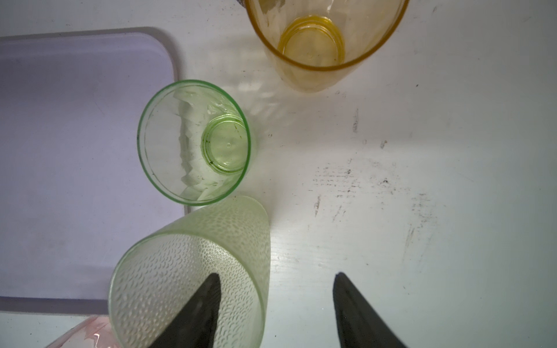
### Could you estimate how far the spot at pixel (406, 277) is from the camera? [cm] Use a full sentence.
From where the picture was taken, the spot at pixel (406, 277) is about 20.0cm away.

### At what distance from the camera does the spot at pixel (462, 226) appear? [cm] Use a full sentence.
Seen from the camera, the spot at pixel (462, 226) lies at a depth of 19.1cm.

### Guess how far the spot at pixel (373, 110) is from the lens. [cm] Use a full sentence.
The estimated depth of the spot at pixel (373, 110) from the camera is 18.4cm.

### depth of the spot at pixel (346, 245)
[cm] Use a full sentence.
From the viewpoint of this photo, the spot at pixel (346, 245) is 20.1cm away.

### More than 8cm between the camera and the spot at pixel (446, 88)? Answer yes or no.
Yes.

